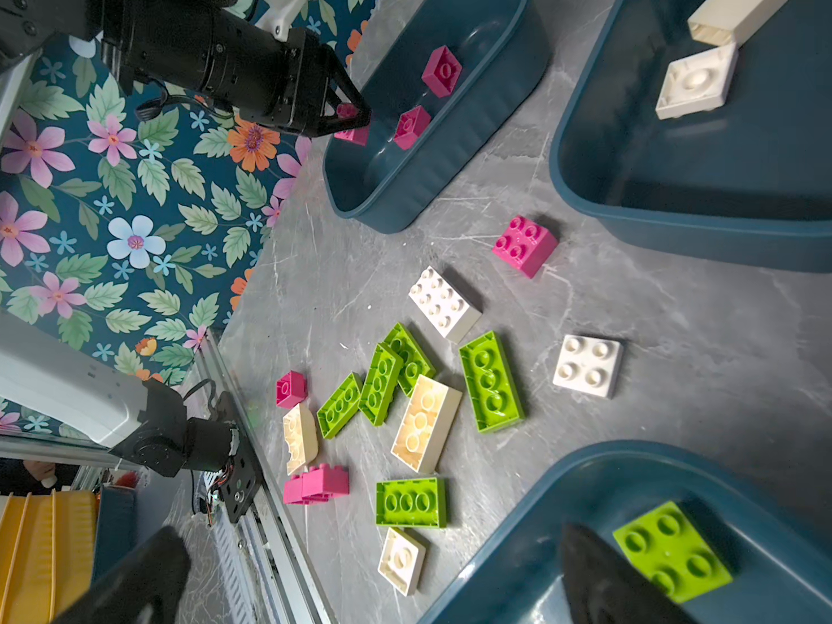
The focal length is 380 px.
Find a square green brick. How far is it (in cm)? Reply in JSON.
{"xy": [662, 544], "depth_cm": 17.0}
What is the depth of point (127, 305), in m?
0.71
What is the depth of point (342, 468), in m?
0.37
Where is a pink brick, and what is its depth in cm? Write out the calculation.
Pixel: (526, 243)
Edge pixels: (505, 231), (546, 259)
Apparent size = sqrt((546 - 505)**2 + (259 - 231)**2) = 50 px
Actual size ~ 3.5 cm
Depth = focal length * actual size / apparent size = 380 * 3.5 / 50 = 26.6 cm
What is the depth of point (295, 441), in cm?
40.7
